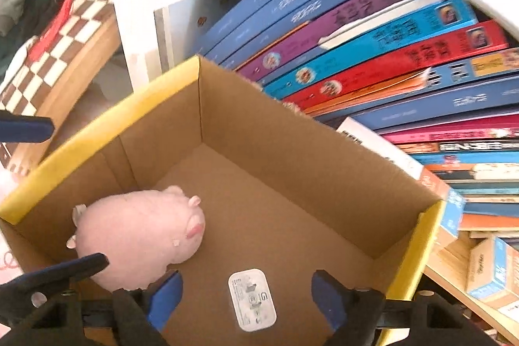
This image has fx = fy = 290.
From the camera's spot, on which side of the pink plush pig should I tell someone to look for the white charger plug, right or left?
right
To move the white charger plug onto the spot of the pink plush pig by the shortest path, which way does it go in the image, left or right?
left
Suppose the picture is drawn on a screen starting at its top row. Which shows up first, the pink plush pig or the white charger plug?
the pink plush pig
